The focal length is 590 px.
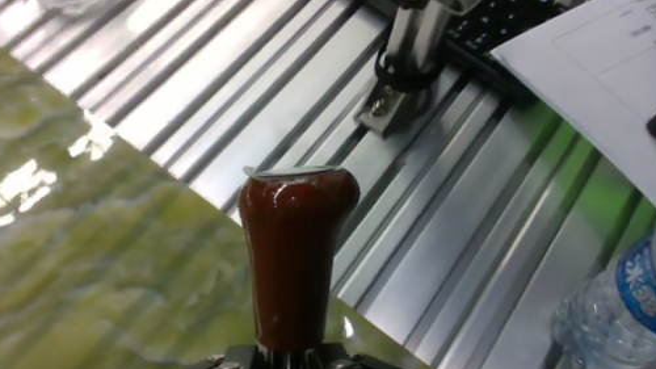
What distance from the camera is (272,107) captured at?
0.483 metres

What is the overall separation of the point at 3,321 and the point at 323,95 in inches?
11.35

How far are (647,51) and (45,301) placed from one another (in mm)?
483

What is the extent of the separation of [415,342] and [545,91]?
0.700ft

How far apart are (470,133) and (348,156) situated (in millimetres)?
104

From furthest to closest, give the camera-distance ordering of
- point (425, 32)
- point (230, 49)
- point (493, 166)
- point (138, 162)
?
point (230, 49)
point (493, 166)
point (138, 162)
point (425, 32)

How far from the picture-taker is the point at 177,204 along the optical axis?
0.431 m

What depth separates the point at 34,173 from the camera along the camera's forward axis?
0.432 metres

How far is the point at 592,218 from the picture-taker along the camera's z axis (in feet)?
1.514

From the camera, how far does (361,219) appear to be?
441 millimetres

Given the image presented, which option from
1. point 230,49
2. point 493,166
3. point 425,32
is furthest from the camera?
point 230,49

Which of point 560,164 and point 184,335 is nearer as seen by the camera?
point 184,335

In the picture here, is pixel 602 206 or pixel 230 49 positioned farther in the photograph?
pixel 230 49

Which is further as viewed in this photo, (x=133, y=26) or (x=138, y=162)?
(x=133, y=26)

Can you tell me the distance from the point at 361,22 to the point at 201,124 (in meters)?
0.176

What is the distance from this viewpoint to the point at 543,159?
0.483 meters

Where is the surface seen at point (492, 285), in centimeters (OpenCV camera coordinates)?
(11.6, 7.1, 42.7)

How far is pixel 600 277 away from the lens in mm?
363

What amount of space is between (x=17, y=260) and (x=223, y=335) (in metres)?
0.152

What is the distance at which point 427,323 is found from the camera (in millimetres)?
408

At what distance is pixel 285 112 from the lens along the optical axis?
18.96 inches

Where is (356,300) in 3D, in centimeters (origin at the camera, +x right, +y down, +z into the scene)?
(1.9, 8.0, 41.1)

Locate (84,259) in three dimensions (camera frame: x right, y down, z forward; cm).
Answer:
(-16.9, 5.2, 40.4)
